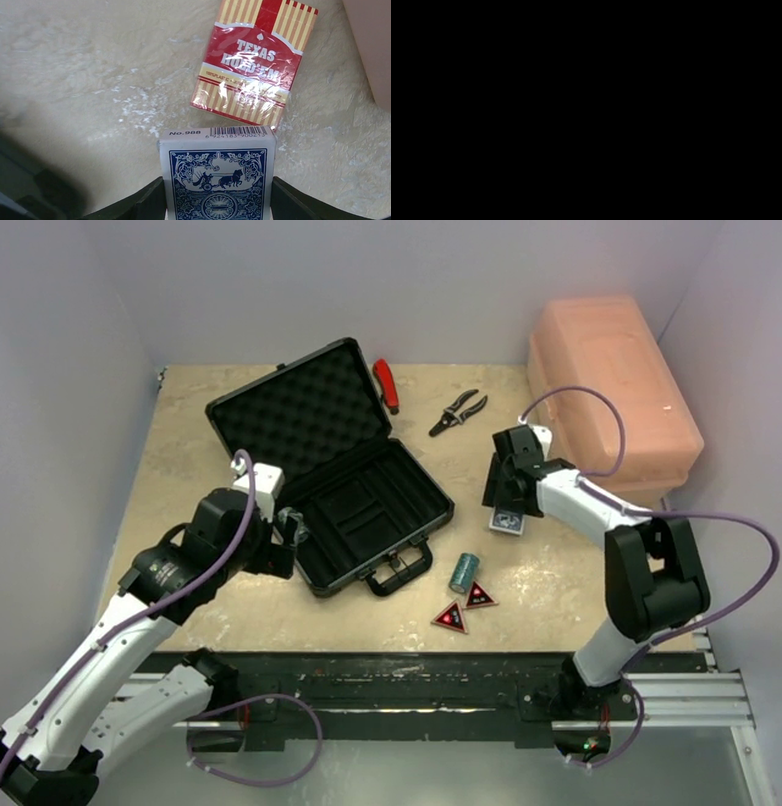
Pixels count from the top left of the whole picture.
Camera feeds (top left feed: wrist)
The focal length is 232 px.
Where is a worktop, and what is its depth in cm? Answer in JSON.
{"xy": [74, 72], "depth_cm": 17.8}
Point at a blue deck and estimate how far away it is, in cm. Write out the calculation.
Location: (217, 173)
Edges: (165, 186), (271, 186)
Span in the image = 271 - 165 = 106 px
Actual span ≈ 5.8 cm
Depth = focal length · actual span / span in the image = 232 · 5.8 / 106 = 12.7 cm
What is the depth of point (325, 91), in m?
0.184
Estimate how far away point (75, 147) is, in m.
0.186
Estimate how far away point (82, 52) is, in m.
0.176
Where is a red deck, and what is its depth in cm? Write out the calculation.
Location: (254, 62)
Edges: (208, 42), (297, 70)
Span in the image = √((297 - 208)² + (70 - 42)²) = 93 px
Actual span ≈ 6.5 cm
Depth = focal length · actual span / span in the image = 232 · 6.5 / 93 = 16.2 cm
